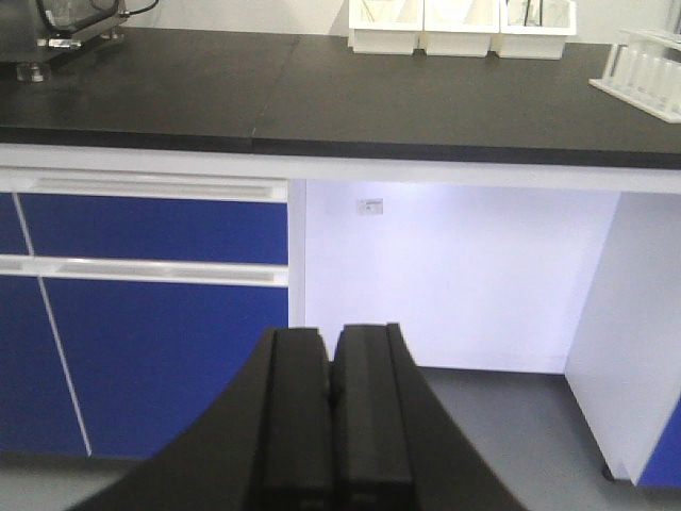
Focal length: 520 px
**How far away does the spot at pixel 216,446 sit from the point where this was shot? Roughly is fine. Don't use digits.**
seventy-six millimetres

**Estimate depth: the spot at pixel 524,211. Roughly is fine. Don't use digits.**
one thousand one hundred sixteen millimetres

**How far is it from the spot at pixel 593,483 over to the spot at pixel 216,446? Roughly is fine. Don't use digits.**
one thousand two hundred twenty-nine millimetres

**Checking: how far is the spot at pixel 465,493 from my camera right now? Roughly is fine. Don't use digits.**
sixty-eight millimetres

**Tell me the distance from the camera to the spot at pixel 98,27. Roughly is fine. Don't use digits.**
one thousand thirty-six millimetres

